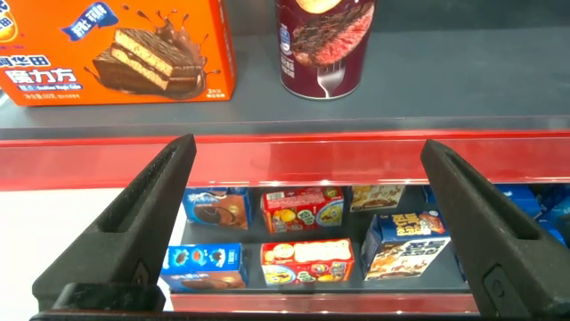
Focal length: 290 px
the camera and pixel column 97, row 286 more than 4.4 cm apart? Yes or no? yes
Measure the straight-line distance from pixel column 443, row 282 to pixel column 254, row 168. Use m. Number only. 0.467
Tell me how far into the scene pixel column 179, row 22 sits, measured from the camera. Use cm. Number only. 18.5
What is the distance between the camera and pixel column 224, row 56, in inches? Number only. 8.1
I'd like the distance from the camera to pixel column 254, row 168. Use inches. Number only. 8.2
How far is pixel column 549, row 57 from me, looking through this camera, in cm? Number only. 24.5
